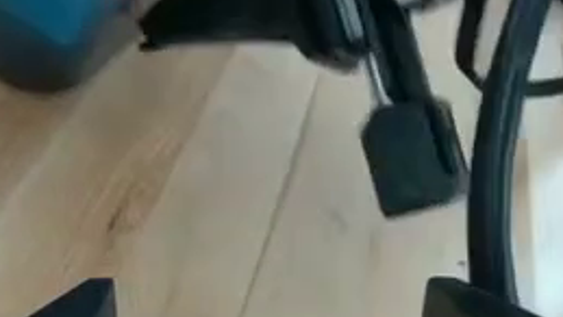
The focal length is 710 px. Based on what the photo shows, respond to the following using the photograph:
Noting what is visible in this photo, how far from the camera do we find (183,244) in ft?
0.822

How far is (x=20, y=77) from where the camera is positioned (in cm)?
25.3

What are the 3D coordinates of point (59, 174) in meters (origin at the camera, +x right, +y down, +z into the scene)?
(-0.078, 0.006, 0.242)

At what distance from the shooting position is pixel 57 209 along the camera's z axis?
232mm

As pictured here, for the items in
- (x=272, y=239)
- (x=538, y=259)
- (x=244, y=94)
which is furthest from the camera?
(x=538, y=259)

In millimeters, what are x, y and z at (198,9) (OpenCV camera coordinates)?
(-30, -52, 250)

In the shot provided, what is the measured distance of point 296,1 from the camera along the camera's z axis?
22.6 cm

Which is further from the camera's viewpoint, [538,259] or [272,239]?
[538,259]

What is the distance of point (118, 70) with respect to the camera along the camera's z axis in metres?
0.290

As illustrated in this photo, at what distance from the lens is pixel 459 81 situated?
16.91 inches

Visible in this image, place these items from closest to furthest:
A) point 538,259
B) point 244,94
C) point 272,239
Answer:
point 272,239 → point 244,94 → point 538,259

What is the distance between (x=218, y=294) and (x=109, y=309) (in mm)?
151

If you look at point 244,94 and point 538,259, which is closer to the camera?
point 244,94

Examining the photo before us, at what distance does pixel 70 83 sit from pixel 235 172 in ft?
0.244

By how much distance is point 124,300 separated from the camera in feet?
0.733

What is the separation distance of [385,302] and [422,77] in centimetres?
10.3

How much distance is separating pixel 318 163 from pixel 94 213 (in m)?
0.113

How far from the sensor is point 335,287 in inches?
10.79

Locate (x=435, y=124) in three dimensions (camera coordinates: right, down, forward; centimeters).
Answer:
(4.4, -1.0, 21.2)

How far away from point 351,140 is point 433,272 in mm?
74

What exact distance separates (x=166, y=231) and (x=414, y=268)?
0.372 feet

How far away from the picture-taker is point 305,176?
0.307m
